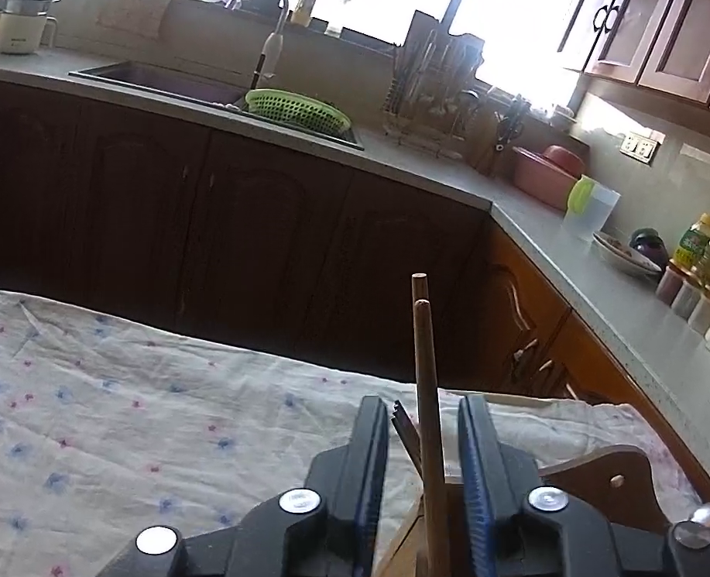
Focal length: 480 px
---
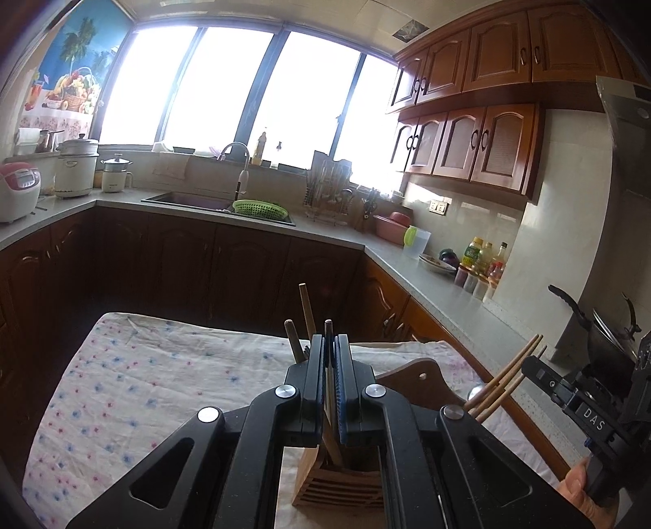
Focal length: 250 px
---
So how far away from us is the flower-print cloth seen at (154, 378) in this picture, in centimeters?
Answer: The flower-print cloth seen at (154, 378) sits about 29.4 cm away.
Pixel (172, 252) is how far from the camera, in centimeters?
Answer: I'd say 102.8 cm.
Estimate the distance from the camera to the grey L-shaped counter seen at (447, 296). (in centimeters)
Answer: The grey L-shaped counter seen at (447, 296) sits about 90.8 cm away.
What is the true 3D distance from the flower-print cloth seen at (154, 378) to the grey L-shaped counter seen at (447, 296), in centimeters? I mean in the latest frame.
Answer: My estimate is 95.0 cm.
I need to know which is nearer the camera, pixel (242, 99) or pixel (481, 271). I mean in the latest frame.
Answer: It's pixel (481, 271).
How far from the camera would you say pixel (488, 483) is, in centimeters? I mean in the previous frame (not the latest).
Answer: Maybe 8.5 cm.
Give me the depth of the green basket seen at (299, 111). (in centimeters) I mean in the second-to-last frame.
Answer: Roughly 124.7 cm from the viewpoint.
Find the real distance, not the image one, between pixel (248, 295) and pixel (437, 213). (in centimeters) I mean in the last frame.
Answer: Estimated: 133.7 cm.
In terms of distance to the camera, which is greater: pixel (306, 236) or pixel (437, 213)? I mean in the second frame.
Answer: That would be pixel (437, 213).
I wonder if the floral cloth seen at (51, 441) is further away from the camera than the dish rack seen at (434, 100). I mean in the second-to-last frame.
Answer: no
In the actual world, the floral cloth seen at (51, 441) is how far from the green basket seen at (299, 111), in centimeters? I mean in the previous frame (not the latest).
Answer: ~112.5 cm
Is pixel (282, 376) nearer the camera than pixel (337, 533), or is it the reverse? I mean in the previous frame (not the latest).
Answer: It looks like pixel (337, 533) is nearer.
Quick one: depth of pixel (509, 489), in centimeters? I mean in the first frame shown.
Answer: That's 8.3 cm.
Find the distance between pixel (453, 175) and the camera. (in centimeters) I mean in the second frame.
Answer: Close to 117.9 cm.
